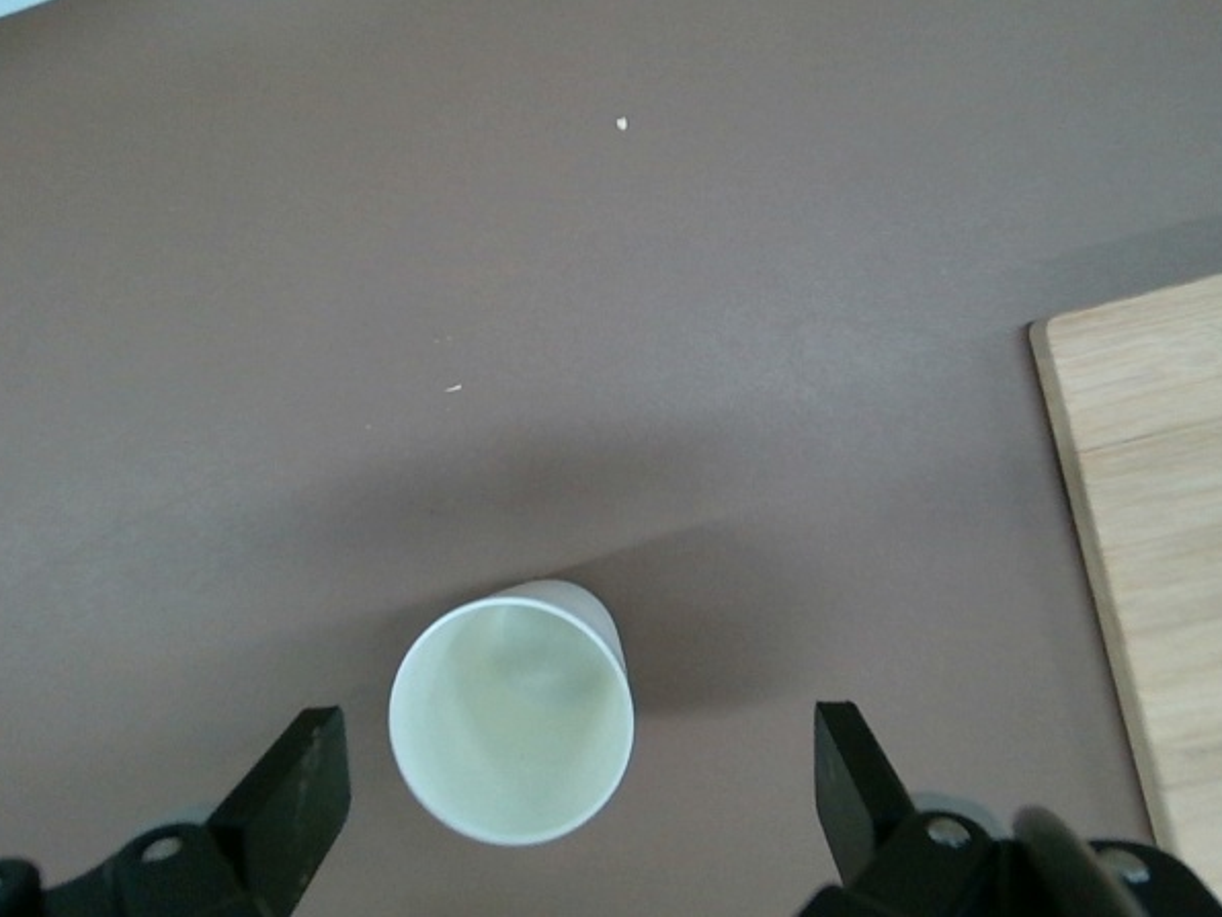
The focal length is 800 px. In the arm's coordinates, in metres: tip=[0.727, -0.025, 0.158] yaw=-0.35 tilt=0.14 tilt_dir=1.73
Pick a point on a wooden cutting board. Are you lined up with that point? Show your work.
Wooden cutting board: at (1163, 378)
Going straight down, the gripper lands at: (629, 579)
Offset right in the image ≈ 0.201 m
Offset up in the image ≈ 0.076 m
Image right, in the arm's axes = (cos(yaw), sin(yaw)) = (cos(-0.35), sin(-0.35)) = (0.939, -0.343)
Image up, in the arm's axes = (-sin(yaw), cos(yaw)) = (0.343, 0.939)
Move = offset right * image right + offset up * image up = 0.201 * (0.939, -0.343) + 0.076 * (0.343, 0.939) = (0.215, 0.002) m
New position = tip + move = (0.727, -0.025) + (0.215, 0.002) = (0.942, -0.023) m
Distance to move = sqrt(0.215^2 + 0.002^2) = 0.215 m
Lined up (within 0.02 m)? 0.215 >= 0.02, so no
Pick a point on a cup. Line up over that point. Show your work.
Cup: at (511, 696)
Going straight down, the gripper lands at: (629, 579)
Offset right in the image ≈ -0.048 m
Offset up in the image ≈ -0.046 m
Image right, in the arm's axes = (cos(yaw), sin(yaw)) = (cos(-0.35), sin(-0.35)) = (0.939, -0.343)
Image up, in the arm's axes = (-sin(yaw), cos(yaw)) = (0.343, 0.939)
Move = offset right * image right + offset up * image up = -0.048 * (0.939, -0.343) + (-0.046) * (0.343, 0.939) = (-0.061, -0.027) m
New position = tip + move = (0.727, -0.025) + (-0.061, -0.027) = (0.666, -0.052) m
Distance to move = sqrt((-0.061)^2 + (-0.027)^2) = 0.067 m
Lined up already (within 0.02 m)? 0.067 >= 0.02, so no
